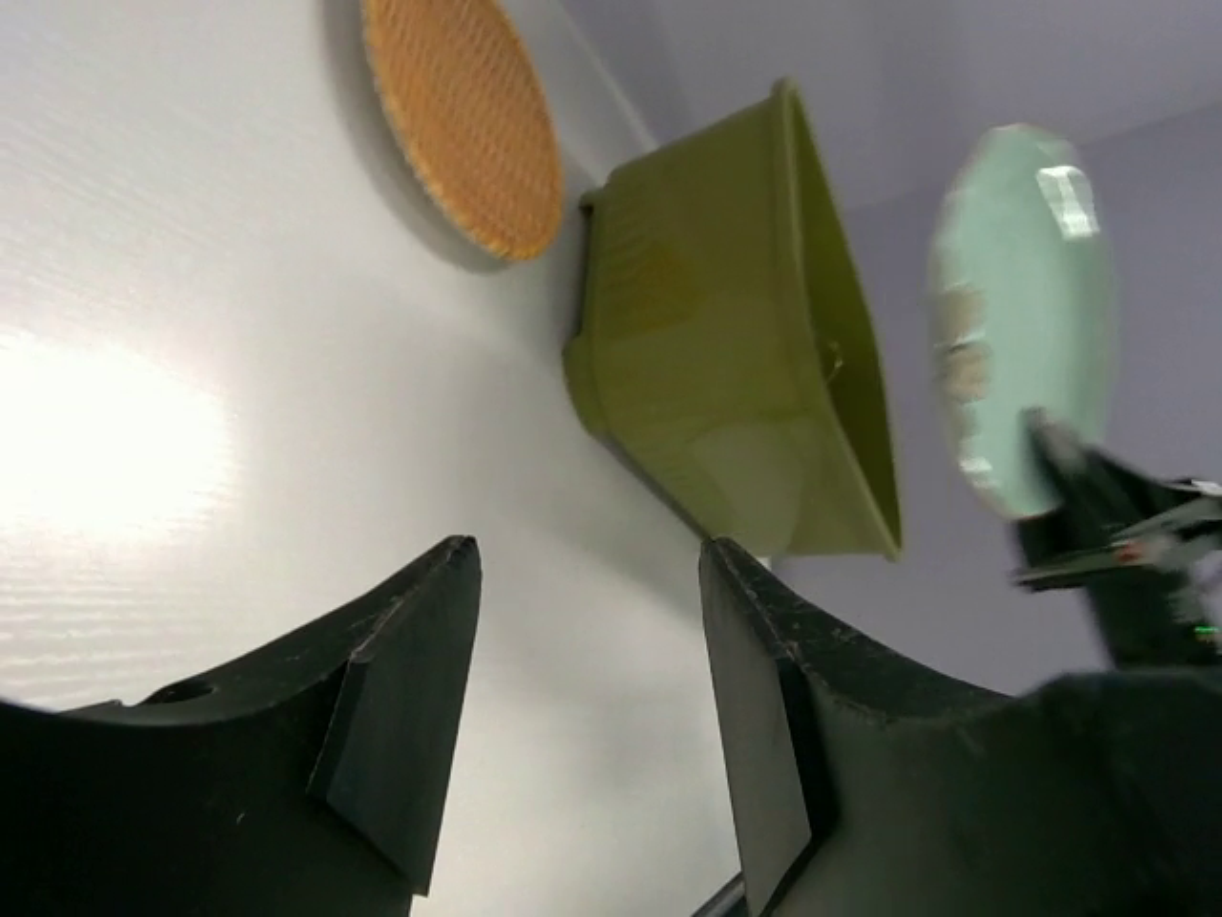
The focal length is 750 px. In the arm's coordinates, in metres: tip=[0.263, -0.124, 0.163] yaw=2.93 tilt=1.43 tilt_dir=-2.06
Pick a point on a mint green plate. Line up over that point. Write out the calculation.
Mint green plate: pixel (1024, 287)
Spot straight below the gripper: (115, 618)
Error right in the picture ≈ 0.254 m
Error up in the picture ≈ 0.181 m
Picture right, in the arm's axes = (cos(yaw), sin(yaw)) = (cos(2.93), sin(2.93)) = (-0.978, 0.210)
Picture up, in the arm's axes = (-sin(yaw), cos(yaw)) = (-0.210, -0.978)
Move = error right × picture right + error up × picture up = 0.254 × (-0.978, 0.210) + 0.181 × (-0.210, -0.978) = (-0.286, -0.124) m
New position = tip + move = (0.263, -0.124) + (-0.286, -0.124) = (-0.023, -0.248) m
Length of the move = √((-0.286)² + (-0.124)²) = 0.312 m
Lined up before the move (within 0.02 m)? 0.312 ≥ 0.02, so no
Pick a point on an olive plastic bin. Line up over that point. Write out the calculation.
Olive plastic bin: pixel (722, 354)
Spot straight below the gripper: (115, 618)
Error right in the picture ≈ 0.256 m
Error up in the picture ≈ 0.188 m
Picture right, in the arm's axes = (cos(yaw), sin(yaw)) = (cos(2.93), sin(2.93)) = (-0.978, 0.210)
Picture up, in the arm's axes = (-sin(yaw), cos(yaw)) = (-0.210, -0.978)
Move = error right × picture right + error up × picture up = 0.256 × (-0.978, 0.210) + 0.188 × (-0.210, -0.978) = (-0.290, -0.130) m
New position = tip + move = (0.263, -0.124) + (-0.290, -0.130) = (-0.027, -0.254) m
Length of the move = √((-0.290)² + (-0.130)²) = 0.318 m
Lined up before the move (within 0.02 m)? 0.318 ≥ 0.02, so no
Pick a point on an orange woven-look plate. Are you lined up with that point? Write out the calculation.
Orange woven-look plate: pixel (464, 104)
Spot straight below the gripper: (115, 618)
Error right in the picture ≈ 0.119 m
Error up in the picture ≈ 0.308 m
Picture right, in the arm's axes = (cos(yaw), sin(yaw)) = (cos(2.93), sin(2.93)) = (-0.978, 0.210)
Picture up, in the arm's axes = (-sin(yaw), cos(yaw)) = (-0.210, -0.978)
Move = error right × picture right + error up × picture up = 0.119 × (-0.978, 0.210) + 0.308 × (-0.210, -0.978) = (-0.181, -0.276) m
New position = tip + move = (0.263, -0.124) + (-0.181, -0.276) = (0.082, -0.400) m
Length of the move = √((-0.181)² + (-0.276)²) = 0.330 m
Lined up (within 0.02 m)? 0.330 ≥ 0.02, so no
